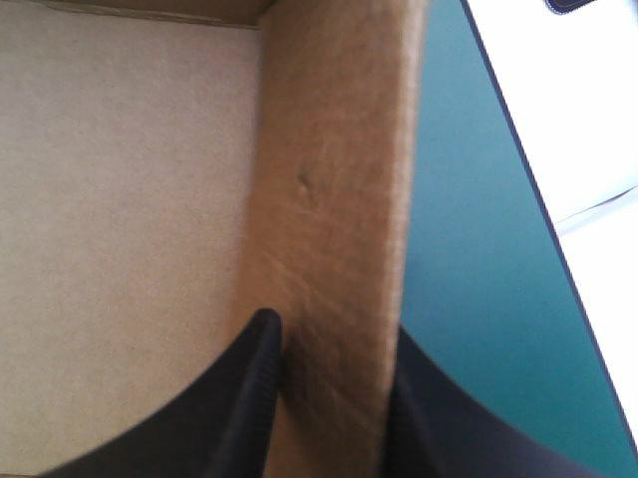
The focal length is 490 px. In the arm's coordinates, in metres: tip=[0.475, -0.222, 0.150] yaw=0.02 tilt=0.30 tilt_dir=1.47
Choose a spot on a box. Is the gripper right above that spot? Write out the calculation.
Box: pixel (204, 171)
Spot straight below the gripper: (313, 286)
Offset right in the picture ≈ -0.042 m
Offset up in the picture ≈ 0.044 m
Picture right, in the arm's axes = (cos(yaw), sin(yaw)) = (cos(0.02), sin(0.02)) = (1.000, 0.020)
Picture up, in the arm's axes = (-sin(yaw), cos(yaw)) = (-0.020, 1.000)
Move = offset right × picture right + offset up × picture up = -0.042 × (1.000, 0.020) + 0.044 × (-0.020, 1.000) = (-0.043, 0.043) m
New position = tip + move = (0.475, -0.222) + (-0.043, 0.043) = (0.432, -0.179) m
Distance to move = √((-0.043)² + 0.043²) = 0.061 m
Lined up (within 0.02 m)? 0.061 ≥ 0.02, so no
